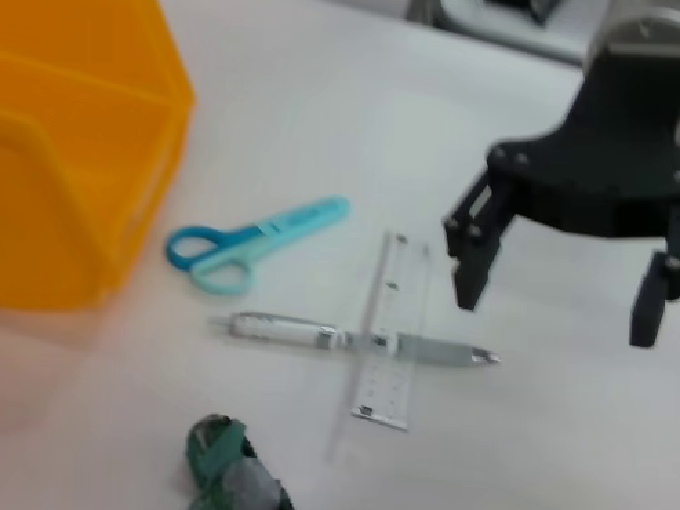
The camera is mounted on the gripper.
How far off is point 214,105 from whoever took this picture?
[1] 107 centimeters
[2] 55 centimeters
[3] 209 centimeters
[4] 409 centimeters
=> 2
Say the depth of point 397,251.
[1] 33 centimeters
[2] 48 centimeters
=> 2
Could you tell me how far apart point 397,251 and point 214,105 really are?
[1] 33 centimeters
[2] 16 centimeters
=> 2
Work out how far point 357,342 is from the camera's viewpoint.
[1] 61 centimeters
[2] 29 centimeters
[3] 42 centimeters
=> 3
